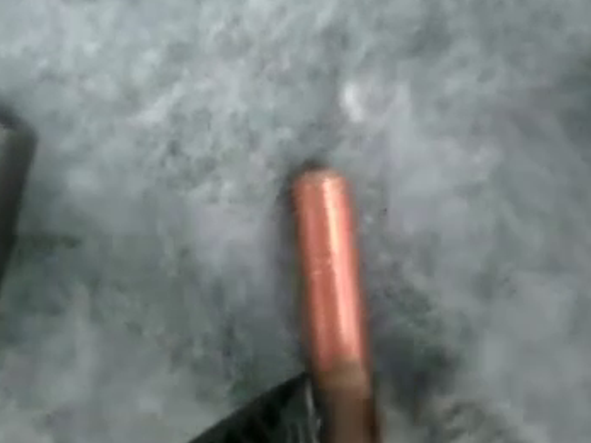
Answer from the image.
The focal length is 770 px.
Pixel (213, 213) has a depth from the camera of 0.11 m.
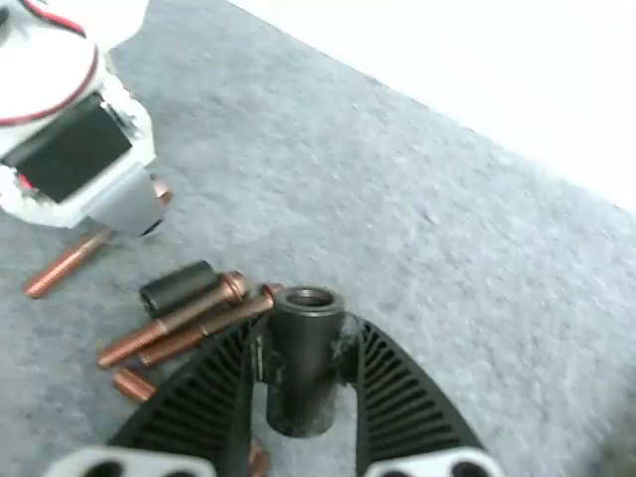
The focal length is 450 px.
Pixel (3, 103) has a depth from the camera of 0.11 m.
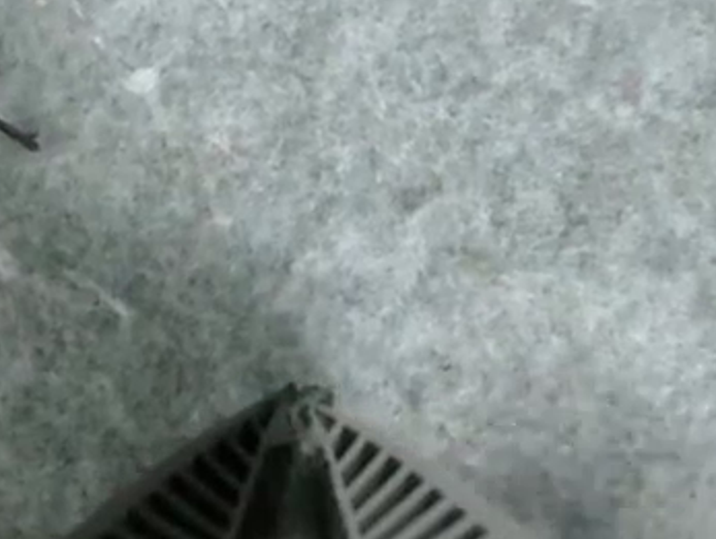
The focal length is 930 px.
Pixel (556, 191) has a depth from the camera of 0.13 m.
